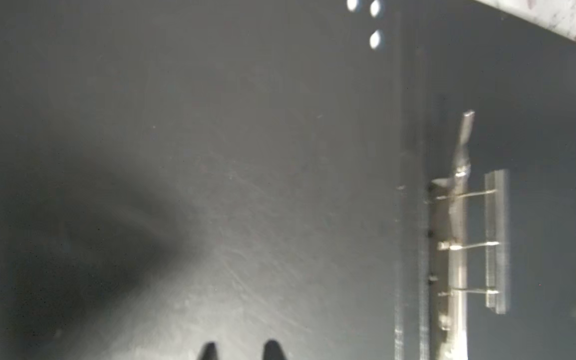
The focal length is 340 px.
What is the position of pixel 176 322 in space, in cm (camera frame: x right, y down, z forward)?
(-4.1, 4.8, 11.9)

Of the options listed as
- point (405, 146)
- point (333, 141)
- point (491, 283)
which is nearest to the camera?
point (333, 141)

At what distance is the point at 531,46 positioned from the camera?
0.27m

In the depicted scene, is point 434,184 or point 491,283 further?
point 491,283

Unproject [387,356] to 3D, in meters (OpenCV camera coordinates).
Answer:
(0.049, 0.084, 0.184)

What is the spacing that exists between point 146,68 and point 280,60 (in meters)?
0.06

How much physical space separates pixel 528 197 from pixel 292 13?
0.722 feet

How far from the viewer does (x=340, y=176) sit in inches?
6.44

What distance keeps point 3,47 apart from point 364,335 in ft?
0.60

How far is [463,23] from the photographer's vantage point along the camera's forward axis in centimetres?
22.0

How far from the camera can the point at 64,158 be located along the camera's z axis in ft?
0.32

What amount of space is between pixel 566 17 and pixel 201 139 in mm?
333

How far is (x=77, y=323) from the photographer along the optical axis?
100 mm

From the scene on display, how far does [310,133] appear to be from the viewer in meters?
0.15

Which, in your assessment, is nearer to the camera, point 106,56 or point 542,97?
point 106,56

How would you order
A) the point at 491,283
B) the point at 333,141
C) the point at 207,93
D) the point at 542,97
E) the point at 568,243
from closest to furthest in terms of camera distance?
the point at 207,93 → the point at 333,141 → the point at 491,283 → the point at 542,97 → the point at 568,243

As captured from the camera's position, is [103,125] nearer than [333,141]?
Yes

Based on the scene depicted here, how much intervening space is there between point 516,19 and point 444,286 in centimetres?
18.3

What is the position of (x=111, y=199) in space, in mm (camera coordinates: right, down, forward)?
(-59, 6, 105)

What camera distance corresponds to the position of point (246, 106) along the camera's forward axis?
0.13 m

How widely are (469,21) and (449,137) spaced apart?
2.84 inches

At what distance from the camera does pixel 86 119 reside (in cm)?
10.0

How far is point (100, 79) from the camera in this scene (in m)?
0.10
